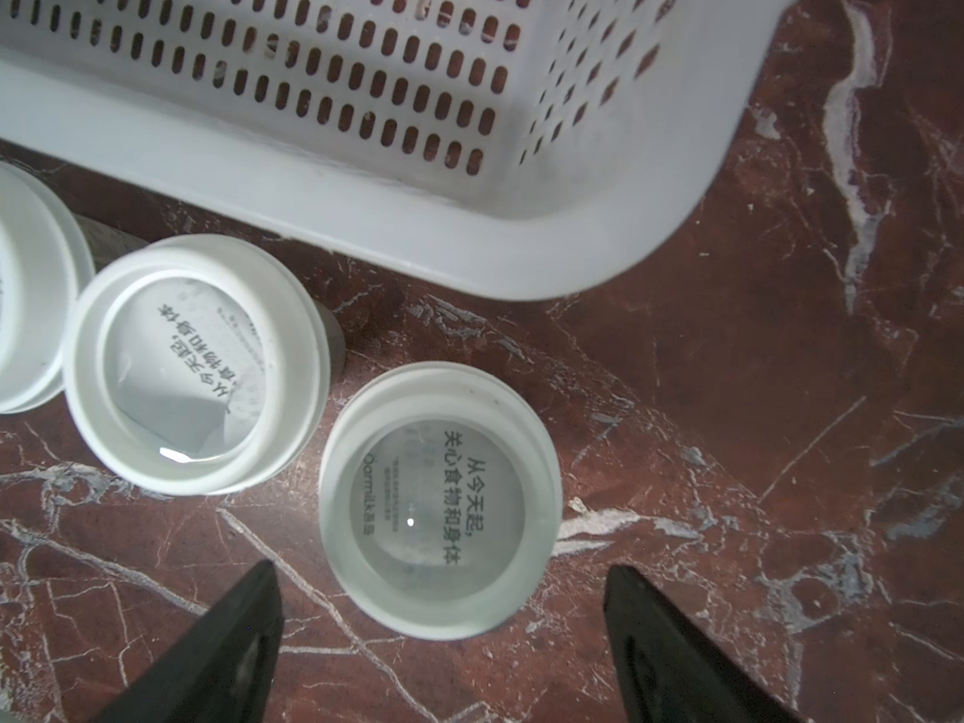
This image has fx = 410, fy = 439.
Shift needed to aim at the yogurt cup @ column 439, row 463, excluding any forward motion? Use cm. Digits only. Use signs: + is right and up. -0.1, 0.9
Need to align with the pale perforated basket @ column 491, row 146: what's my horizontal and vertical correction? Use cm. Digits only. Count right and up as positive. 2.0, 8.5
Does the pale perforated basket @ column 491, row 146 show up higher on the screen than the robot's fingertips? Yes.
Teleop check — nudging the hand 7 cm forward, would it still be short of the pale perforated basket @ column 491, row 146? Yes.
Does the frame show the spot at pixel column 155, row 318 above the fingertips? Yes.
